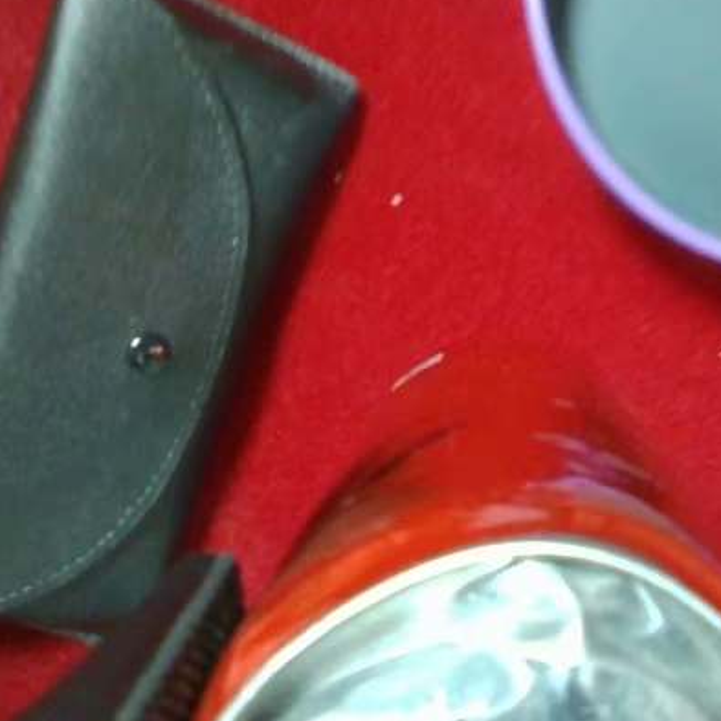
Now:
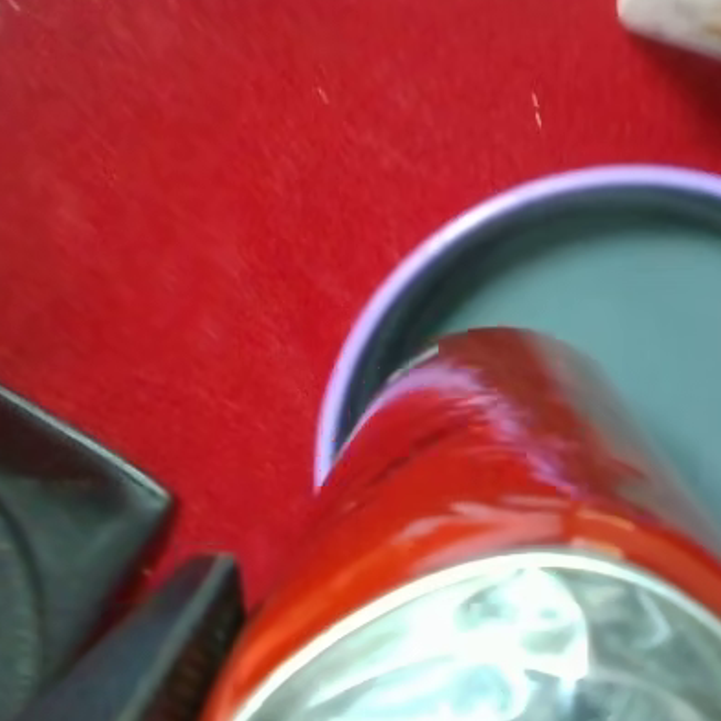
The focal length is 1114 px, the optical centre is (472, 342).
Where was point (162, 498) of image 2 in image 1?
[347, 91]
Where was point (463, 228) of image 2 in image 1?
out of view
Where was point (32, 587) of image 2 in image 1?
[234, 156]
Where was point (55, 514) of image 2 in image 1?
[250, 88]
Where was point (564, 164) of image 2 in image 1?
out of view
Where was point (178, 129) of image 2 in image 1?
out of view
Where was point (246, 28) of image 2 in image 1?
out of view
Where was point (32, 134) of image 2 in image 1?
out of view
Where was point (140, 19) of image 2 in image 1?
out of view
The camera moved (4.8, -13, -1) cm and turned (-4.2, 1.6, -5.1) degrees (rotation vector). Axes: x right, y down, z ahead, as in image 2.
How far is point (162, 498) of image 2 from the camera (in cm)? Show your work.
In image 1: (347, 91)
Lens distortion: small
Corrected for the turn = (347, 91) rotated by (4.2, -1.6, 5.1) degrees = (340, -9)
Parallax in y = -9 - 498 = -507 px
Pixels from centre = -9 - 342 = -351 px
Depth = (focal length · move down - pixels from centre · move ahead) / parallax = (1114 · (-13) - (-351) · (-1)) / (-507) = (-14482 - 351) / (-507) = -14833 / (-507) = 29.3 cm
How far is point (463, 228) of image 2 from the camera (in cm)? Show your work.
In image 1: out of view, so can't triangulate
Depth ≈ 25.6 cm
